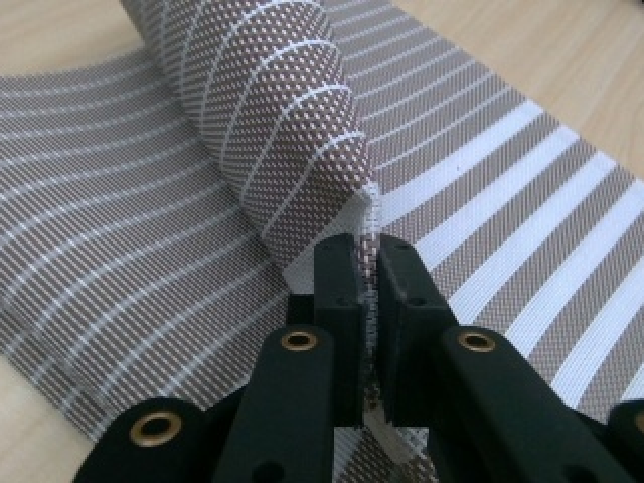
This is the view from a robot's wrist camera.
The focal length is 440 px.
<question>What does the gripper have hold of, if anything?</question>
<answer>It is pinching a fold of striped woven material between its fingers.</answer>
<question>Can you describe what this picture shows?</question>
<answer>A black gripper with brass-coloured rings pinches a folded piece of brown and white striped woven material on a light wood-look surface.</answer>
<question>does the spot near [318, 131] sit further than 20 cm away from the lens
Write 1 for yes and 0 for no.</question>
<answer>0</answer>
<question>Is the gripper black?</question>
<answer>Yes, it's black.</answer>
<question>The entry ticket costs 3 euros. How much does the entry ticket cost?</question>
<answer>The entry ticket costs 3 euros.</answer>
